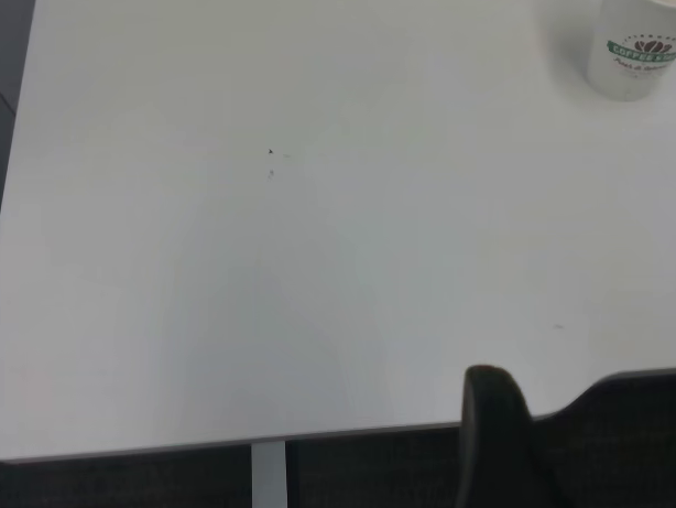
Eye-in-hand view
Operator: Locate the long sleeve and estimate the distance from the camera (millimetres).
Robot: I don't see the long sleeve anywhere in the frame.
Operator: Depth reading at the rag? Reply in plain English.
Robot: I can't spot any rag.
